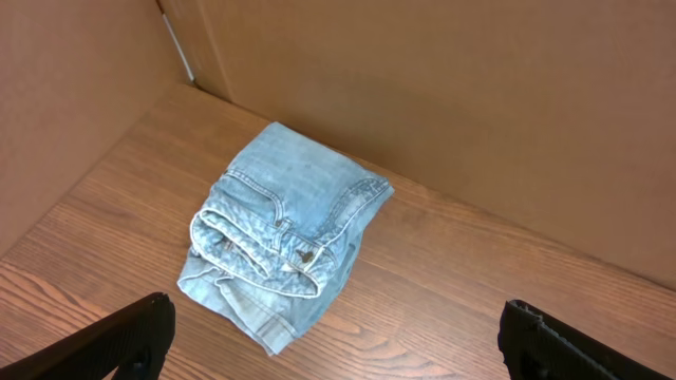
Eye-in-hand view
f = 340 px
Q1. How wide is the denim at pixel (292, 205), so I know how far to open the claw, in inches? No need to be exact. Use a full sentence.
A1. The span of the denim at pixel (292, 205) from edge to edge is 8 in.

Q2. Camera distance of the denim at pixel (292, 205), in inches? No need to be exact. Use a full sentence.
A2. The z-distance from the camera to the denim at pixel (292, 205) is 19 in.

